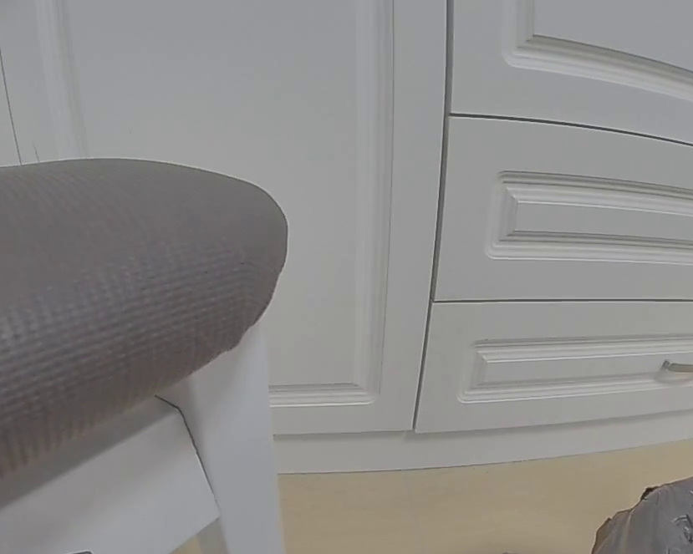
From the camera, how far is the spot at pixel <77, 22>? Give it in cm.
About 31.4 cm
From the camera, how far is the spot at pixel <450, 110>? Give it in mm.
About 382 mm
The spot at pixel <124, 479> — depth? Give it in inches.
About 3.4 in
